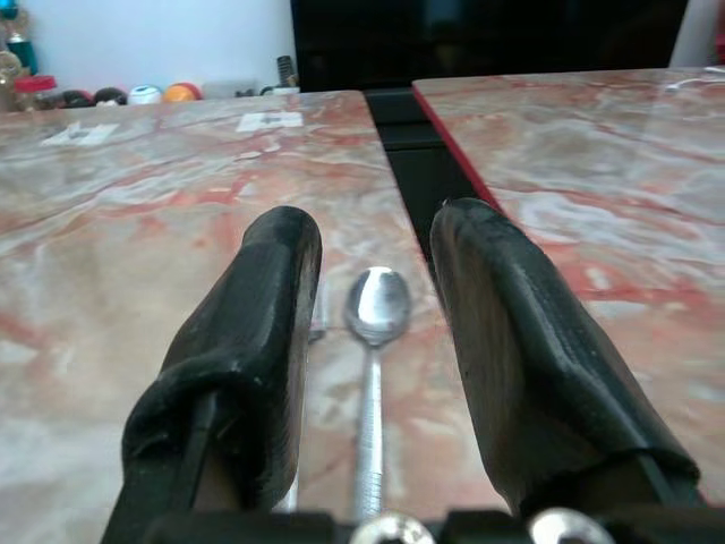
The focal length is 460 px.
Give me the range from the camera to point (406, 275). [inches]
12.7 inches.
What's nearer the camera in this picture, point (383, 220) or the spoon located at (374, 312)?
The spoon located at (374, 312).
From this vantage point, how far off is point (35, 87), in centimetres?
118.3 centimetres.
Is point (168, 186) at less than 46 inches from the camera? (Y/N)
Y.
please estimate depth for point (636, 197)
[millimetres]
393 millimetres.
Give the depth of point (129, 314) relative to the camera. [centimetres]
29.6 centimetres.
